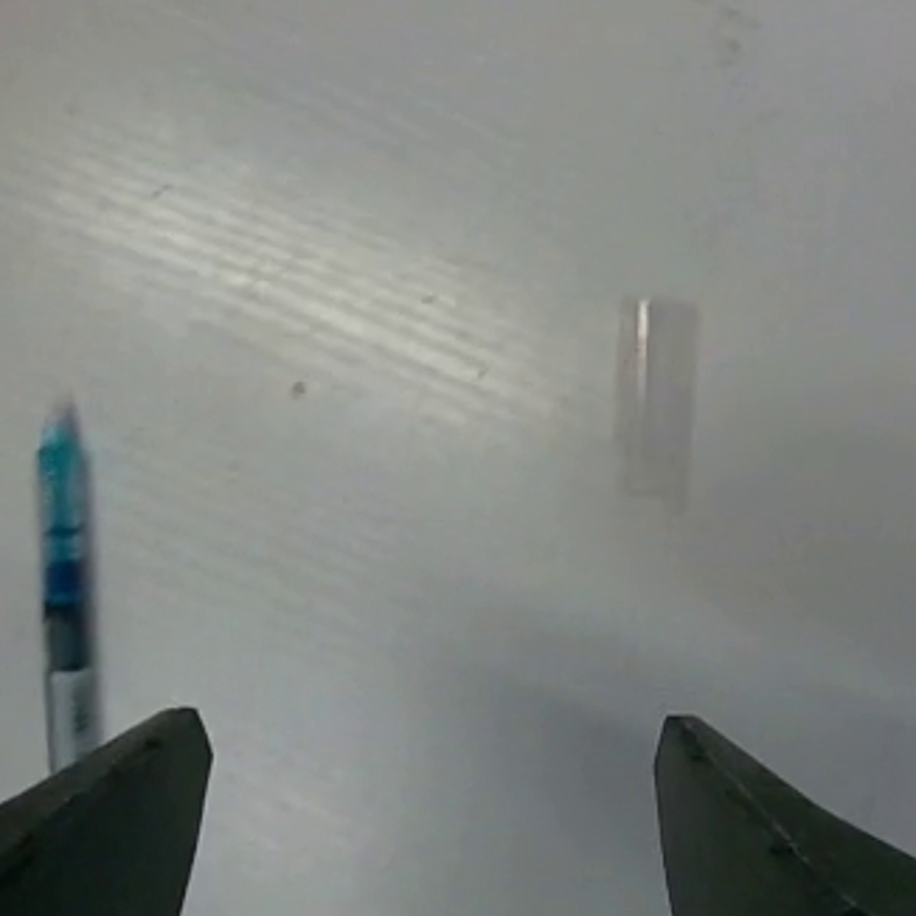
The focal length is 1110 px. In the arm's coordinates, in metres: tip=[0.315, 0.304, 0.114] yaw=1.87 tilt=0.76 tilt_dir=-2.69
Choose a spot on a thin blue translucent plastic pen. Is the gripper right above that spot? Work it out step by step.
Thin blue translucent plastic pen: at (71, 684)
Spot straight below the gripper: (509, 634)
Gap right in the image ~ -0.101 m
Gap up in the image ~ -0.013 m
Image right, in the arm's axes = (cos(yaw), sin(yaw)) = (cos(1.87), sin(1.87)) = (-0.295, 0.956)
Image up, in the arm's axes = (-sin(yaw), cos(yaw)) = (-0.956, -0.295)
Move = gap right * image right + gap up * image up = -0.101 * (-0.295, 0.956) + (-0.013) * (-0.956, -0.295) = (0.042, -0.093) m
Goal = tip + move = (0.315, 0.304) + (0.042, -0.093) = (0.357, 0.211) m
Length of the move = sqrt(0.042**2 + (-0.093)**2) = 0.102 m
Lined up (within 0.02 m)? 0.102 >= 0.02, so no
